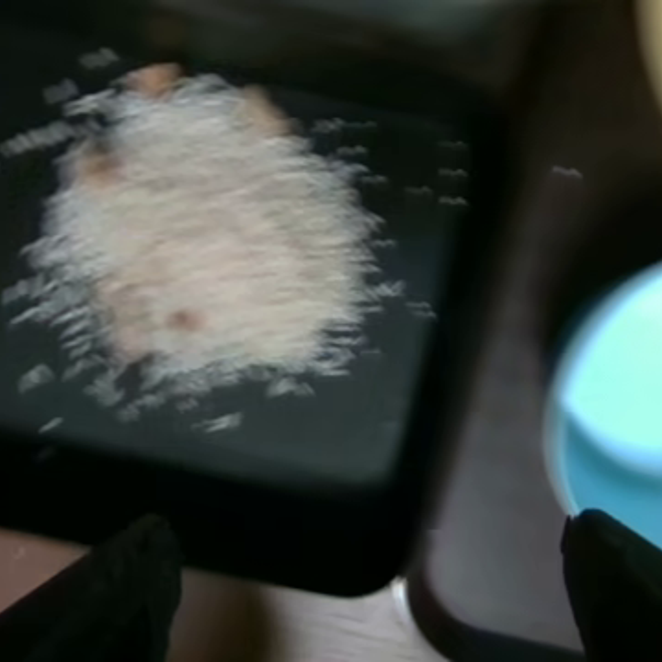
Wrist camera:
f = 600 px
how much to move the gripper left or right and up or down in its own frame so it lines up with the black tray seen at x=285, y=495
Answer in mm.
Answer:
It's 34 mm left and 102 mm down in the gripper's frame.
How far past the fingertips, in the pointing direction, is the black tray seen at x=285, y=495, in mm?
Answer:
Roughly 127 mm ahead of the tips.
